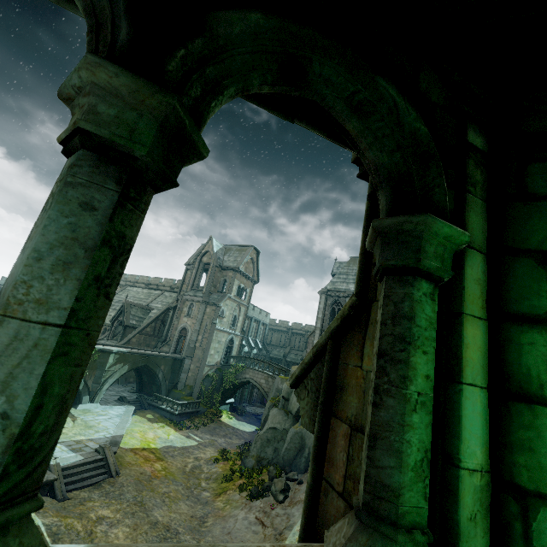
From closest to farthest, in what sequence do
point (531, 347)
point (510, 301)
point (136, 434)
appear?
point (531, 347) → point (510, 301) → point (136, 434)

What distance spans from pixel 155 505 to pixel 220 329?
2220 centimetres

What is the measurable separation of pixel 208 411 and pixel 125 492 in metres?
18.1

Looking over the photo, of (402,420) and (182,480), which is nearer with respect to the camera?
(402,420)

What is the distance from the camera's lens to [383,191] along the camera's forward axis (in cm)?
141

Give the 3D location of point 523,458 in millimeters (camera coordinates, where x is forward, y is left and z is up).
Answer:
(1092, -998, -739)

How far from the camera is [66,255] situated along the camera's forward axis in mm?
759

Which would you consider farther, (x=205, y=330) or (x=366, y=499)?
(x=205, y=330)

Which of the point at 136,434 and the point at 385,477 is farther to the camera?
the point at 136,434

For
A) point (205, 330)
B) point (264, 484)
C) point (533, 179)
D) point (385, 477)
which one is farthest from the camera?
point (205, 330)

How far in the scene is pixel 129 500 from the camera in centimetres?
1398

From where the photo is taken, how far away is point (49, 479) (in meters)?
12.7

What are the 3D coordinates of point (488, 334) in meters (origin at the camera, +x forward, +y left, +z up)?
(1.27, -1.00, -0.28)

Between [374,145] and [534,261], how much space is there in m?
0.94

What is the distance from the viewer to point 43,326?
71cm

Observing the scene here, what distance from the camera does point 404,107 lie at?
4.28ft

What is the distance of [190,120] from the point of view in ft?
3.10

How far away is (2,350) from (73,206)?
0.41 m

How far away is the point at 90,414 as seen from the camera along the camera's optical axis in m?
22.1

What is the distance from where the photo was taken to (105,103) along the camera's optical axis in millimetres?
837

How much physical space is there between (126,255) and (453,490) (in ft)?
4.91

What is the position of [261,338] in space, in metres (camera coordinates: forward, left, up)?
(52.53, 2.38, -12.56)

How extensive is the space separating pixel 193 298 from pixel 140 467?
865 inches
